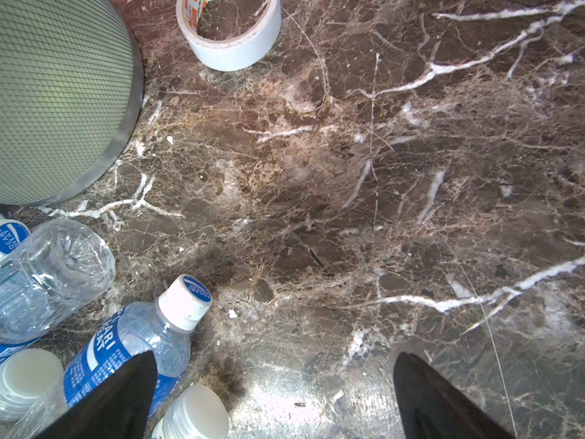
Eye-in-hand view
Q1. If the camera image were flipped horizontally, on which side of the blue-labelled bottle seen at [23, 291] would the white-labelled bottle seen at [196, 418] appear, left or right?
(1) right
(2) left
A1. 2

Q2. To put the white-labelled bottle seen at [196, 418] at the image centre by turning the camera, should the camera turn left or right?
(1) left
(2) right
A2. 1

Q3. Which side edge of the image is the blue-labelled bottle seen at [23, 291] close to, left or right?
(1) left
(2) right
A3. 1

